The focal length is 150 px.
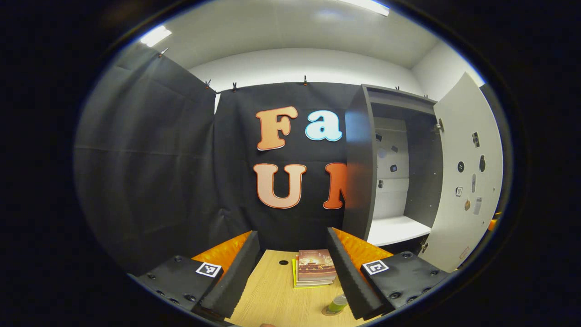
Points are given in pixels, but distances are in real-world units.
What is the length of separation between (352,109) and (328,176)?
1.542 feet

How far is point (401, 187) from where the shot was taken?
64.3 cm

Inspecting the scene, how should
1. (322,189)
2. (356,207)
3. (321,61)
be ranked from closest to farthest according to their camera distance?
(356,207) < (322,189) < (321,61)

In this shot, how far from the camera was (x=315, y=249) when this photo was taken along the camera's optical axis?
2.816 ft

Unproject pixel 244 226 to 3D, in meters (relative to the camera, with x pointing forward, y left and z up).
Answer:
(0.981, 0.349, -0.541)

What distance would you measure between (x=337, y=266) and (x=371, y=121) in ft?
1.527

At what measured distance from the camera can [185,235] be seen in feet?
1.828

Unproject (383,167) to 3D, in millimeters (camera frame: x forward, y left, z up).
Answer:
(678, -506, -23)

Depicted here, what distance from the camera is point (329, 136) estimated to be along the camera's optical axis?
0.904 metres

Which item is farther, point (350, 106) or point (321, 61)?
point (321, 61)

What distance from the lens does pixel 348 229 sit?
60.9cm

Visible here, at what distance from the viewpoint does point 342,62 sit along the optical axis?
1.195 meters

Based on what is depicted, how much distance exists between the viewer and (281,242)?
0.913 meters

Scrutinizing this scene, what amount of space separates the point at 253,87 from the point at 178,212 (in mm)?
1161

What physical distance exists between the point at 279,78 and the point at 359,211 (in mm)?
1359

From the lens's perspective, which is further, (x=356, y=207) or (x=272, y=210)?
(x=272, y=210)

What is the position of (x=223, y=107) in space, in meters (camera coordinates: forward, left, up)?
(1.008, 0.539, 0.511)

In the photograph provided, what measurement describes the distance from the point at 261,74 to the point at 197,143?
3.535 feet

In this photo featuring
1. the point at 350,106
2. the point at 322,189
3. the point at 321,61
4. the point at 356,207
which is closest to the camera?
the point at 356,207

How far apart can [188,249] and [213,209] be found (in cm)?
37.6

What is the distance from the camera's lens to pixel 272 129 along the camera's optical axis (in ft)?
3.182

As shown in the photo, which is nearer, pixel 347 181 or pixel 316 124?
pixel 347 181

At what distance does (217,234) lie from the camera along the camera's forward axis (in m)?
0.798
